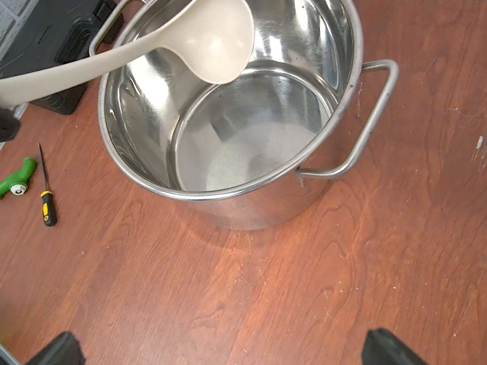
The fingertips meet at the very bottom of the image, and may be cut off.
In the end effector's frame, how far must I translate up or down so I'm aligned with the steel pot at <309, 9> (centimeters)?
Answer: The gripper's vertical error to the steel pot at <309, 9>, expressed in its own frame, is 10.2 centimeters up.
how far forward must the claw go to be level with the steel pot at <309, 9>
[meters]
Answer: In the pointing direction, the distance still to close between the jaws and the steel pot at <309, 9> is 0.316 meters.
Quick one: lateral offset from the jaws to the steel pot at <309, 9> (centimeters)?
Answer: The off-center distance of the steel pot at <309, 9> from the gripper centerline is 9.2 centimeters right.
